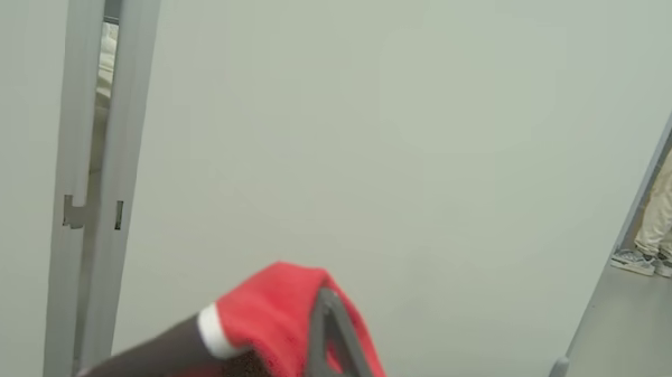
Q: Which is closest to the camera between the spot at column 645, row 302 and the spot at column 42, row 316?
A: the spot at column 42, row 316
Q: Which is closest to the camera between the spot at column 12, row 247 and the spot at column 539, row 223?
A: the spot at column 12, row 247
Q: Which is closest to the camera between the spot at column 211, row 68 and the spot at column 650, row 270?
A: the spot at column 211, row 68
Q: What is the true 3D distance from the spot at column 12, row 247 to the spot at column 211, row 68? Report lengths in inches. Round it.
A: 12 in
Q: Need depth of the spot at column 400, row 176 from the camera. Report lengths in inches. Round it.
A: 33 in
